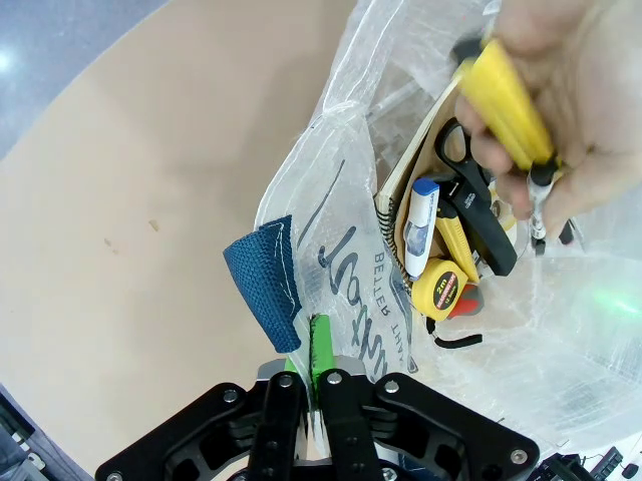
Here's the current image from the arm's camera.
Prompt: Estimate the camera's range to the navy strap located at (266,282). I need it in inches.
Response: 4.9 in

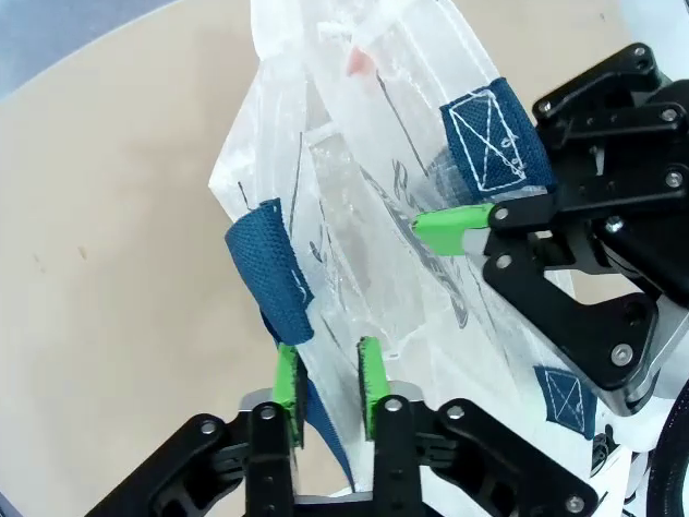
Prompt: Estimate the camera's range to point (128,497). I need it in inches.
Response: 2.7 in

